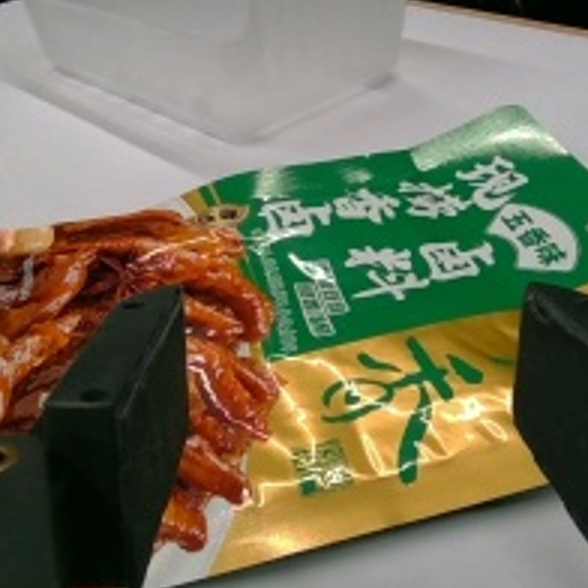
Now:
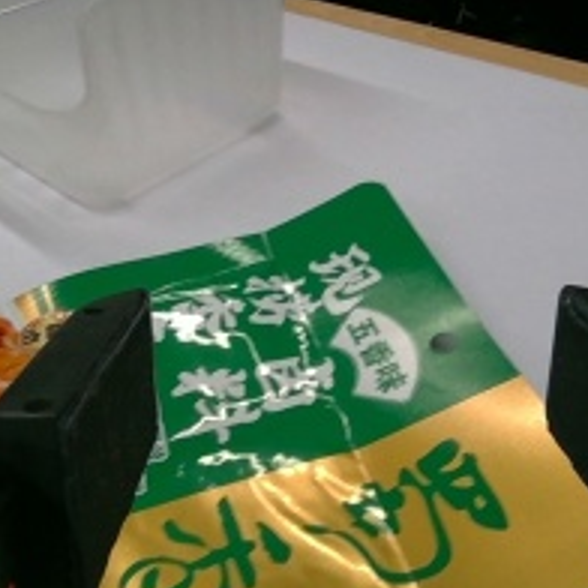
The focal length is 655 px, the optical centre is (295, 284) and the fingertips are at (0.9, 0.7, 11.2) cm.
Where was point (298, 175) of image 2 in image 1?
[422, 116]
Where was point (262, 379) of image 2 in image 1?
[426, 256]
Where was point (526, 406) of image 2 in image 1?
out of view
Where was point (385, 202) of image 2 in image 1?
[526, 121]
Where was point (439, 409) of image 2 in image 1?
out of view
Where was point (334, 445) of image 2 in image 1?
[506, 303]
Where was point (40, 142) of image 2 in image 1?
[191, 77]
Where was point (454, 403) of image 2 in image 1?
out of view
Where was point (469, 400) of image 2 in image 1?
out of view
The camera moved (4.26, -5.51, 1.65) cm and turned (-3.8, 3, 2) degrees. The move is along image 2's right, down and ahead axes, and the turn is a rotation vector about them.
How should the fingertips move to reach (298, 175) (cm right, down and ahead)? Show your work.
Match in image 1: (422, 116)
Lens distortion: small
With the camera's turn undone = (422, 116) rotated by (3.8, -3, -2) degrees = (382, 67)
Shift in y = 67 - 175 = -108 px
Pixels from centre = 67 - 284 = -217 px
Depth = (focal length × move down - pixels from centre × move ahead) / shift = (655 × (-5.51) - (-217) × 1.65) / (-108) = (-3609.05 - (-358.05)) / (-108) = -3251 / (-108) = 30.1 cm
Right of the camera = (x - centre x) × depth / focal length = (298 - 295) × 30.1 / 655 = 0.1 cm
Down from the camera = (y - centre y) × depth / focal length = (175 - 284) × 30.1 / 655 = -5.0 cm
From the fingertips = (right, down, depth) - fingertips = (0.1, -5.0, 30.1) - (0.9, 0.7, 11.2) = (-0.8, -5.7, 18.9) cm
Between the fingers? no
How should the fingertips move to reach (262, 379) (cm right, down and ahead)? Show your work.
Match in image 1: (426, 256)
Lens distortion: small
With the camera's turn undone = (426, 256) rotated by (3.8, -3, -2) degrees = (389, 209)
Shift in y = 209 - 379 = -170 px
Pixels from centre = 209 - 284 = -75 px
Depth = (focal length × move down - pixels from centre × move ahead) / shift = (655 × (-5.51) - (-75) × 1.65) / (-170) = (-3609.05 - (-123.75)) / (-170) = -3485.3 / (-170) = 20.5 cm
Right of the camera = (x - centre x) × depth / focal length = (262 - 295) × 20.5 / 655 = -1.0 cm
Down from the camera = (y - centre y) × depth / focal length = (379 - 284) × 20.5 / 655 = 3.0 cm
From the fingertips = (right, down, depth) - fingertips = (-1.0, 3.0, 20.5) - (0.9, 0.7, 11.2) = (-1.9, 2.3, 9.3) cm
Between the fingers? no
